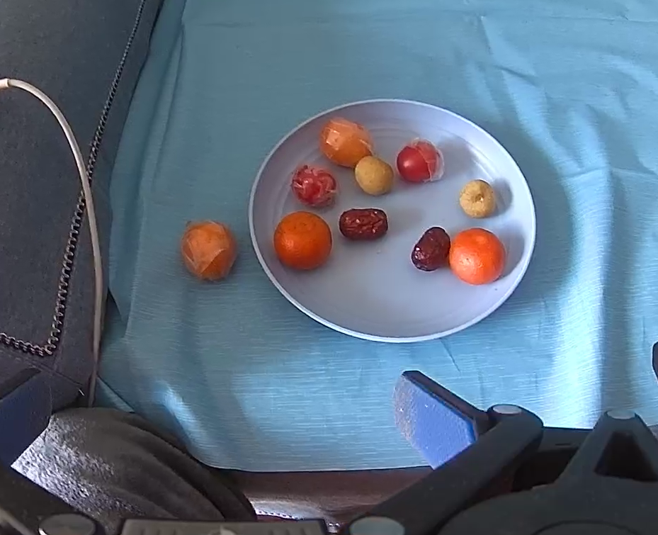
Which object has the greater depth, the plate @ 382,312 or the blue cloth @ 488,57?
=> blue cloth
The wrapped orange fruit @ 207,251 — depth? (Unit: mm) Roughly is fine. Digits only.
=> 335
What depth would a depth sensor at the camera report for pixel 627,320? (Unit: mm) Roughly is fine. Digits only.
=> 325
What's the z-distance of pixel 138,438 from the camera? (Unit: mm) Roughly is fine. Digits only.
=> 288
